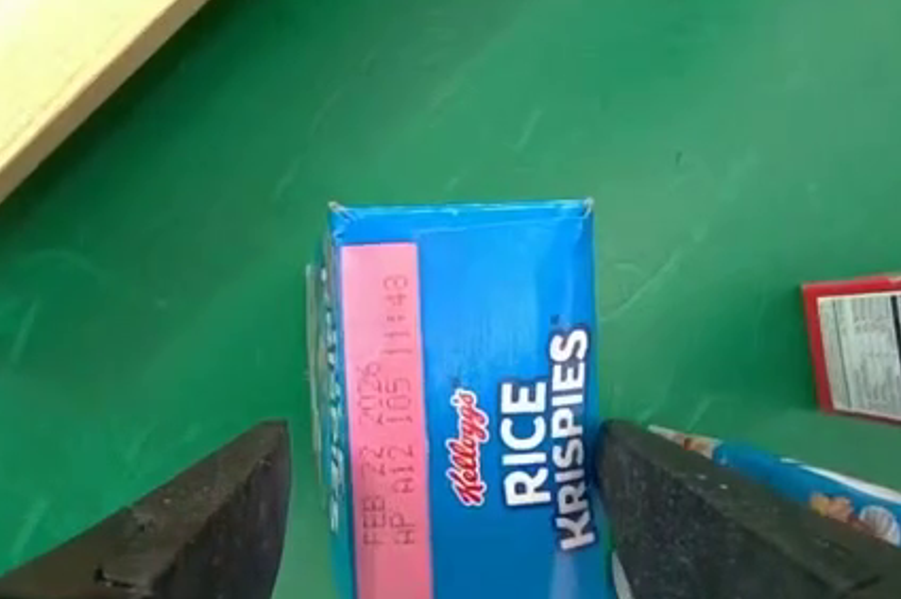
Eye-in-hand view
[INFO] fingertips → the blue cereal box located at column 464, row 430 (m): 0.007
